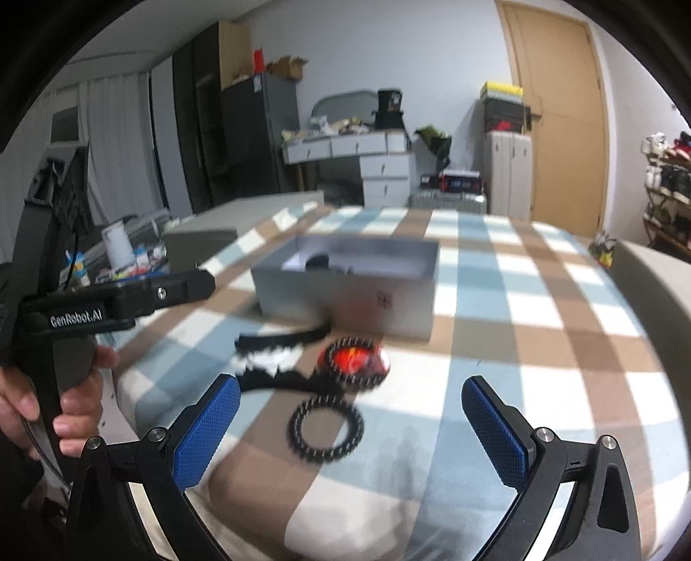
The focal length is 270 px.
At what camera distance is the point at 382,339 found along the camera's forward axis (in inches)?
9.58

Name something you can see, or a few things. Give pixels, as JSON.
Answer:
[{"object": "red bracelet", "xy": [354, 360]}, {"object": "black beaded bracelet", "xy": [327, 429]}]

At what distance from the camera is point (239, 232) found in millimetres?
514

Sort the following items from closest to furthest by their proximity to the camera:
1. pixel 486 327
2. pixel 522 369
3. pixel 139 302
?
pixel 139 302, pixel 522 369, pixel 486 327

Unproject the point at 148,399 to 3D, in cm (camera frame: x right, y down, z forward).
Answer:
(-19.6, 9.6, 18.7)

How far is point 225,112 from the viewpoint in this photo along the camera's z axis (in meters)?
1.678

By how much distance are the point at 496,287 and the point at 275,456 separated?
302 millimetres

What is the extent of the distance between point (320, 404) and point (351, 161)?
2250 mm

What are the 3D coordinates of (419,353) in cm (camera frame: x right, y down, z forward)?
(5.8, 4.6, 22.3)

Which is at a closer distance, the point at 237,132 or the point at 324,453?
the point at 324,453

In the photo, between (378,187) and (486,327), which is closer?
(486,327)

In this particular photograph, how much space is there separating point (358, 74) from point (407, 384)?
2.434 m

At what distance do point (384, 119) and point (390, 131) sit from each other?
113mm

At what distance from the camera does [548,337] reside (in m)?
0.212

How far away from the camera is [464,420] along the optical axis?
159 mm

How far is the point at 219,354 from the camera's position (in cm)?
24.2

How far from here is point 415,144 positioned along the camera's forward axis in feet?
5.899

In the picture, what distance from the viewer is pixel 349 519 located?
110 mm
